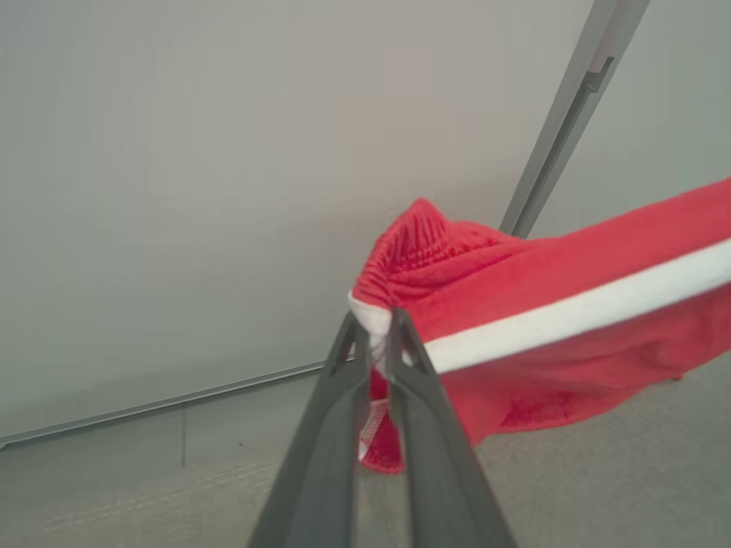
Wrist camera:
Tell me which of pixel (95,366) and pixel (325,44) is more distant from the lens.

Pixel (95,366).

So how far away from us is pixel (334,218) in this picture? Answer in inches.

Roughly 14.1 inches.

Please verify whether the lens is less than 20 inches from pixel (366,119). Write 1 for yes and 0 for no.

1

